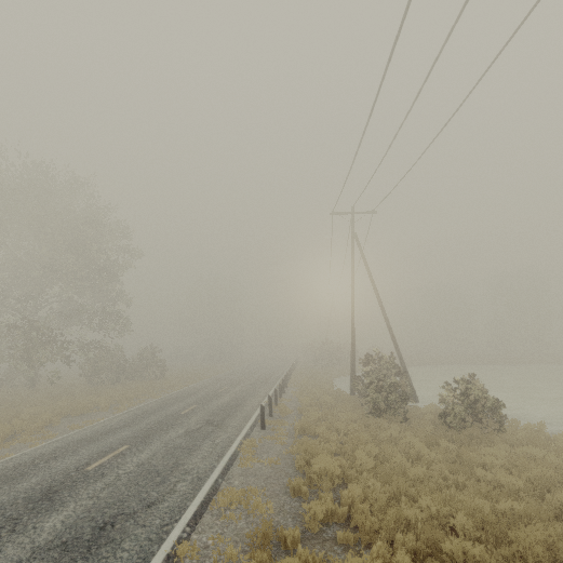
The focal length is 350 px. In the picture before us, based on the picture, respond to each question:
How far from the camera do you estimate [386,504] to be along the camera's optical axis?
747cm

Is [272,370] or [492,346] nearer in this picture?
[272,370]

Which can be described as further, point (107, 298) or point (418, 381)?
point (418, 381)

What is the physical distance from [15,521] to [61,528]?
44.9 inches

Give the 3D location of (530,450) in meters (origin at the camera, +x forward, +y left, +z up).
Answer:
(10.17, -7.32, -5.01)

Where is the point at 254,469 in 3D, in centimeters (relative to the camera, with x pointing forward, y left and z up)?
(992, 80, -555)

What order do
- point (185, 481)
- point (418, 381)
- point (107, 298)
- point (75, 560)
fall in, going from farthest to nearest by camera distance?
point (418, 381) > point (107, 298) > point (185, 481) > point (75, 560)

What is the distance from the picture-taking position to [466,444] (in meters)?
11.2

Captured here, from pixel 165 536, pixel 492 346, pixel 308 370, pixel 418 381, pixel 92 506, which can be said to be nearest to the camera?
pixel 165 536

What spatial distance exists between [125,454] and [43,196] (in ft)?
80.0

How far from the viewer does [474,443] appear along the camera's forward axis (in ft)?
37.1

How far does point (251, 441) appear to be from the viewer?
12426 mm

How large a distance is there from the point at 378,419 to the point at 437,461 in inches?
164

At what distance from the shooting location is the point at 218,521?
7.04 meters

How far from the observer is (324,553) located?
19.4 ft

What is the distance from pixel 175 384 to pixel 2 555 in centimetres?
2468

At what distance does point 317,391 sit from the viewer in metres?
21.5

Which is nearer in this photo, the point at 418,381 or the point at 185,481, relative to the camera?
the point at 185,481
